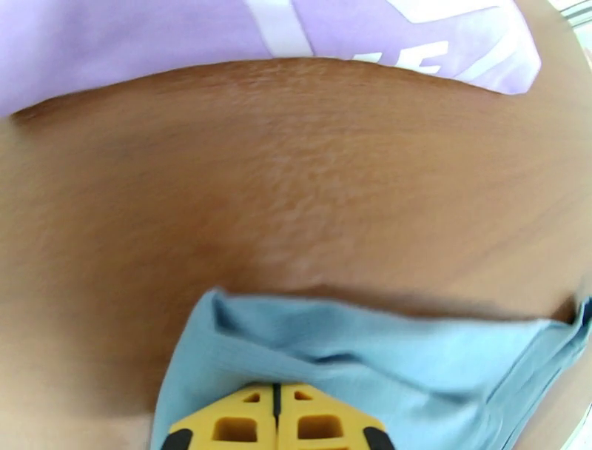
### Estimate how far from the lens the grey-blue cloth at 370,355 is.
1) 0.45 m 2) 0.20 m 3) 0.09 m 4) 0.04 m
3

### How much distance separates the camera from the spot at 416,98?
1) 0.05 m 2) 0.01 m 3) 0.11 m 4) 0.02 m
3

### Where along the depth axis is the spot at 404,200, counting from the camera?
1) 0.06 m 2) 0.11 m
2

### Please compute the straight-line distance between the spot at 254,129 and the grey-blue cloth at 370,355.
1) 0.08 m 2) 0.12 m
1

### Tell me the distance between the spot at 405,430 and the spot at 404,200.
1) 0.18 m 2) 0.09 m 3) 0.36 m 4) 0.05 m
2

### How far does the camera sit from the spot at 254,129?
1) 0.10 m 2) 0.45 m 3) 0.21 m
1

